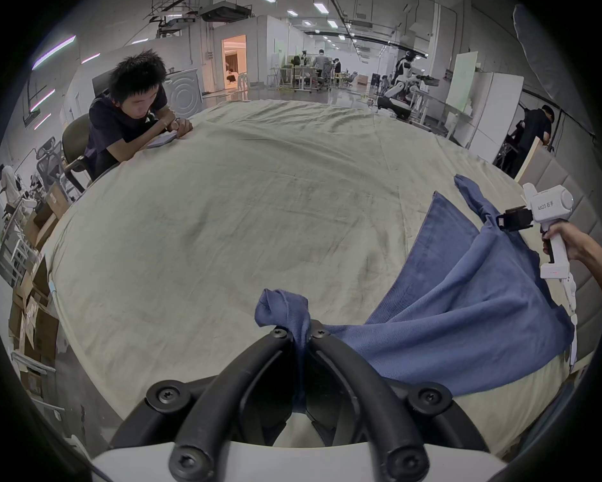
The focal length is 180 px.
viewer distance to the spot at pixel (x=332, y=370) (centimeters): 6.2
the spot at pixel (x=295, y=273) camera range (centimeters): 17.7
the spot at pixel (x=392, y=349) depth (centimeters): 11.4
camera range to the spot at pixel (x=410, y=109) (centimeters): 256.1
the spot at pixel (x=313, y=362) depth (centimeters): 7.7
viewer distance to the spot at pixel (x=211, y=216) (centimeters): 22.1
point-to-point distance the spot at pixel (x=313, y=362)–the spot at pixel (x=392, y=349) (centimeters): 7.8
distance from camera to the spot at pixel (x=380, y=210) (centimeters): 24.1
